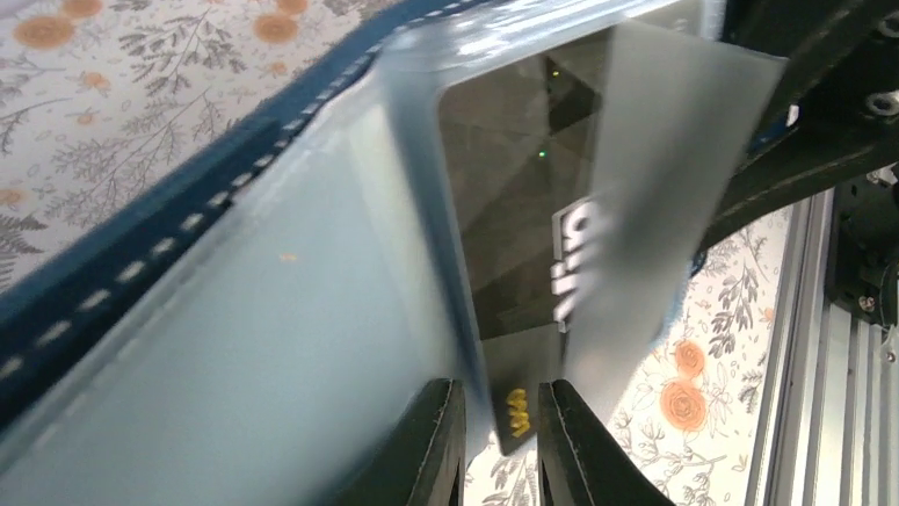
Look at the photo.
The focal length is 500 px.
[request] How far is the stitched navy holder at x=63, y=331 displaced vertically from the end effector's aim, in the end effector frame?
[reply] up 4.1 centimeters
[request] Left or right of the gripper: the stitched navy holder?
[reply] left
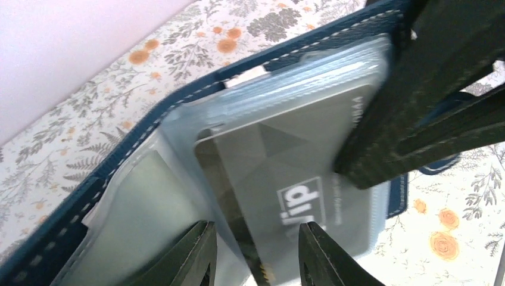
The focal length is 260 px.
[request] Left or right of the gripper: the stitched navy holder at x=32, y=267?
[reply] left
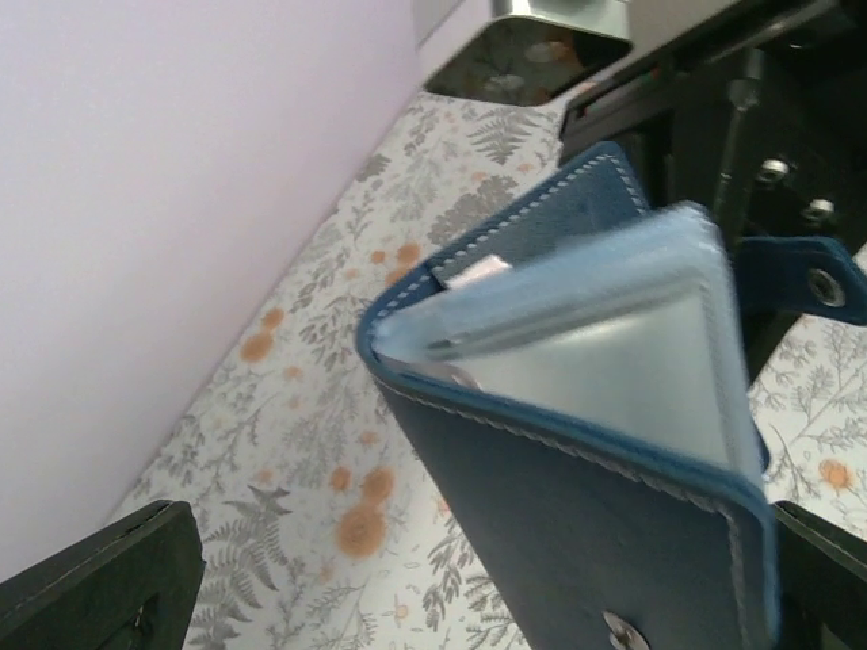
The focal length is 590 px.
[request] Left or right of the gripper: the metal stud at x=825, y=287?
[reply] right
